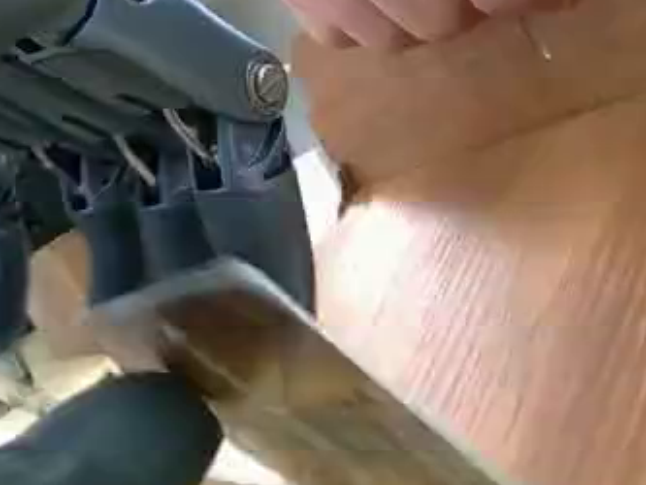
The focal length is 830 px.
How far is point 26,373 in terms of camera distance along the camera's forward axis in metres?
0.831

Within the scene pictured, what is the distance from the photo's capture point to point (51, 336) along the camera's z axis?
882mm

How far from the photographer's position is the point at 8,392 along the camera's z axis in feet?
2.659

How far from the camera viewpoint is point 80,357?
2.770 ft
